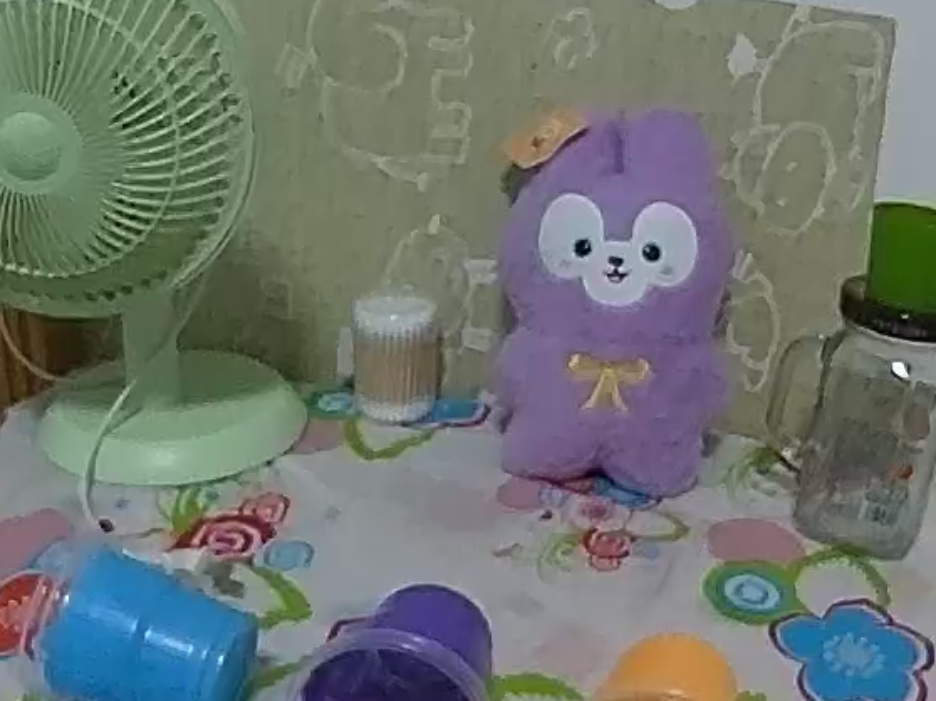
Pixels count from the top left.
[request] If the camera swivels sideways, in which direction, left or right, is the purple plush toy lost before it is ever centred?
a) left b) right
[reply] a
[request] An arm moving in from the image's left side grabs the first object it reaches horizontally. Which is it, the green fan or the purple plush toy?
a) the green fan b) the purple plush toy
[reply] a
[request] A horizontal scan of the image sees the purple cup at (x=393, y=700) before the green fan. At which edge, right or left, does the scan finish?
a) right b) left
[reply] b
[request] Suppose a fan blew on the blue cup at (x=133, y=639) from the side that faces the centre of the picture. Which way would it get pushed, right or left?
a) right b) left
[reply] b
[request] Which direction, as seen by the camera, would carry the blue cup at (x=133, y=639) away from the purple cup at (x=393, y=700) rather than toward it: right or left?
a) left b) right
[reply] a
